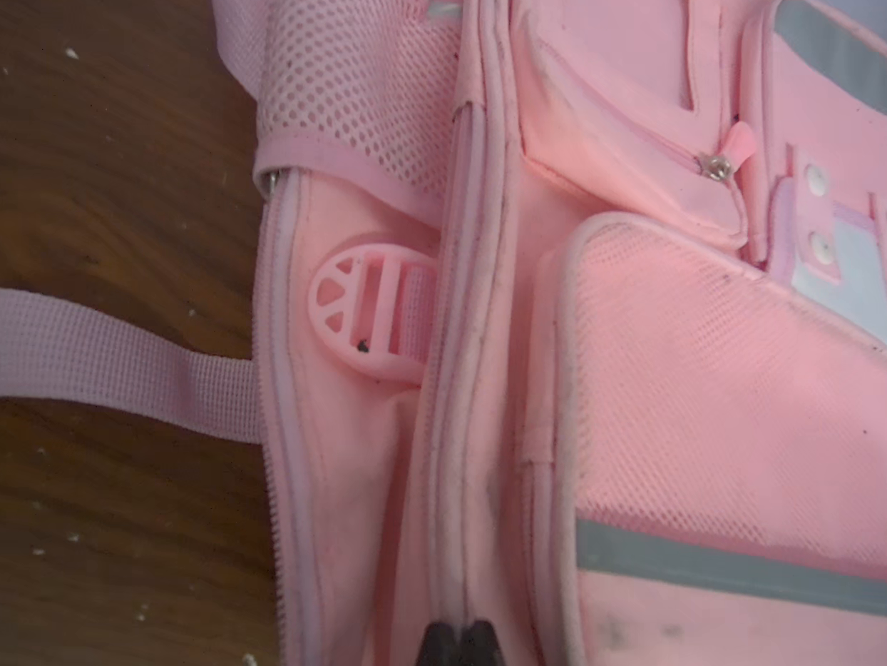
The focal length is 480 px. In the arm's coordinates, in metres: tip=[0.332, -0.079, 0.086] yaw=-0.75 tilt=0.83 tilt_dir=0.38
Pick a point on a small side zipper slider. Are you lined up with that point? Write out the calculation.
Small side zipper slider: at (719, 164)
Going straight down, the gripper lands at: (449, 599)
Offset right in the image ~ 0.126 m
Offset up in the image ~ 0.132 m
Image right, in the arm's axes = (cos(yaw), sin(yaw)) = (cos(-0.75), sin(-0.75)) = (0.732, -0.682)
Image up, in the arm's axes = (-sin(yaw), cos(yaw)) = (0.682, 0.732)
Move = offset right * image right + offset up * image up = 0.126 * (0.732, -0.682) + 0.132 * (0.682, 0.732) = (0.182, 0.011) m
Goal = tip + move = (0.332, -0.079) + (0.182, 0.011) = (0.514, -0.068) m
Length of the move = sqrt(0.182**2 + 0.011**2) = 0.182 m
Lined up (within 0.02 m)? 0.182 >= 0.02, so no
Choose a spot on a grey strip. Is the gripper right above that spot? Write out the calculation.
Grey strip: at (819, 39)
Going straight down, the gripper lands at: (449, 599)
Offset right in the image ~ 0.208 m
Offset up in the image ~ 0.216 m
Image right, in the arm's axes = (cos(yaw), sin(yaw)) = (cos(-0.75), sin(-0.75)) = (0.732, -0.682)
Image up, in the arm's axes = (-sin(yaw), cos(yaw)) = (0.682, 0.732)
Move = offset right * image right + offset up * image up = 0.208 * (0.732, -0.682) + 0.216 * (0.682, 0.732) = (0.300, 0.016) m
Goal = tip + move = (0.332, -0.079) + (0.300, 0.016) = (0.632, -0.063) m
Length of the move = sqrt(0.300**2 + 0.016**2) = 0.300 m
Lined up (within 0.02 m)? 0.300 >= 0.02, so no
